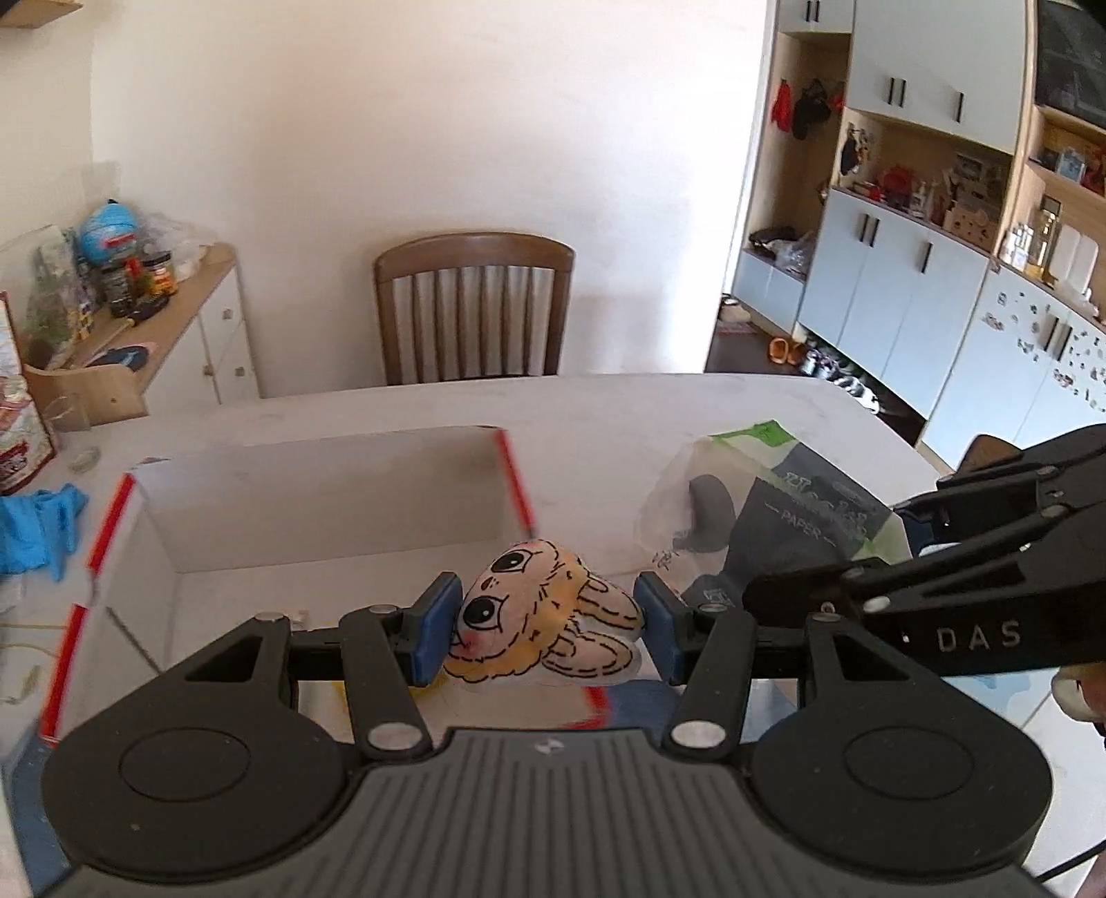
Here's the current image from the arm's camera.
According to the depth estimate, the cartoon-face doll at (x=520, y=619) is 13 cm from the camera.
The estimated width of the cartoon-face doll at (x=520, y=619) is 5 cm.
